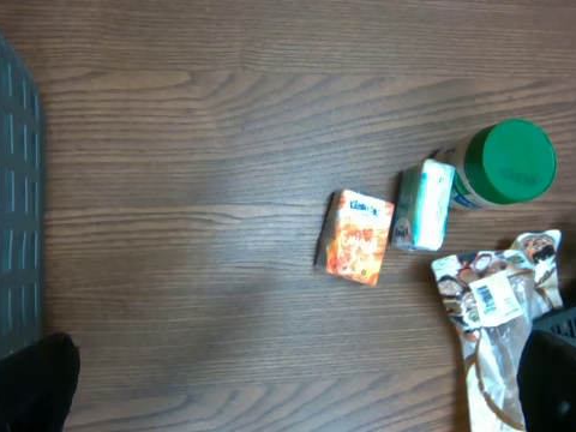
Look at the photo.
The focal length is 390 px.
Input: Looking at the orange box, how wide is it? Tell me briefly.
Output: About 2.2 inches.
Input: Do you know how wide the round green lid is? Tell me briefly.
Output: Around 2.8 inches across.
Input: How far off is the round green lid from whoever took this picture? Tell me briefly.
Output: Depth: 11.8 inches.
